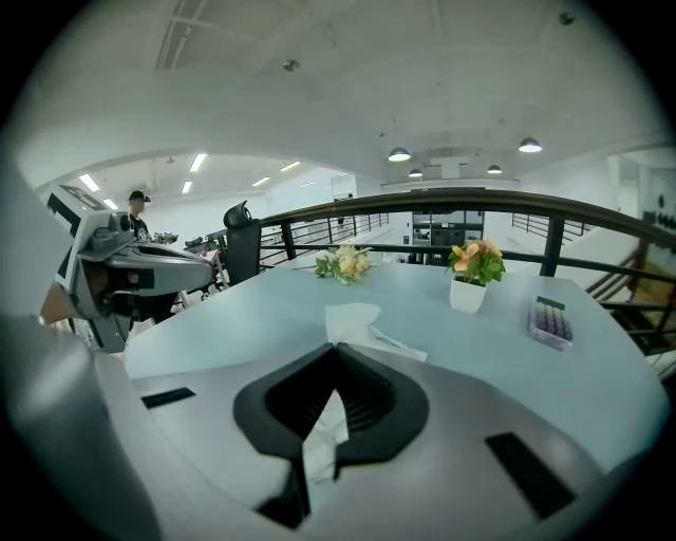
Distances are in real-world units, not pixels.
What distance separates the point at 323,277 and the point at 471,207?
58.5 centimetres

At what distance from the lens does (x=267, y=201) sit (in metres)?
5.429

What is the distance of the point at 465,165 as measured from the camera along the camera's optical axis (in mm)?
3949

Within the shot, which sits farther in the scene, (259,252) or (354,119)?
(354,119)

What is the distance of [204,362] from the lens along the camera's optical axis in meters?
0.211

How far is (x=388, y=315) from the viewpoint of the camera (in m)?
0.304

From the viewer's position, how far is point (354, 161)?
3.991 metres

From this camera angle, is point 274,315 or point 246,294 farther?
point 246,294

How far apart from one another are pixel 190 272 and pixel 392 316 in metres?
0.319

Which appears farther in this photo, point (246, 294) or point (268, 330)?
point (246, 294)

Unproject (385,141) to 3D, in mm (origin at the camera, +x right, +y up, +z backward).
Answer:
(1325, 3660, -3810)

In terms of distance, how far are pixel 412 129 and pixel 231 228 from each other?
4.800 metres

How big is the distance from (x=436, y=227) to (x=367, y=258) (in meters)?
6.956

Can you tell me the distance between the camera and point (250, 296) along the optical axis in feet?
1.500

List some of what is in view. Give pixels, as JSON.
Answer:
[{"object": "white wipe", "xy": [319, 439]}]

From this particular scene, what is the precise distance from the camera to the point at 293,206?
529.3 cm

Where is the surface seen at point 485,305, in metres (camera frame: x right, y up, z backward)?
(0.313, -0.082, -0.266)

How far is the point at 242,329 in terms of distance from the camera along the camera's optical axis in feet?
1.008
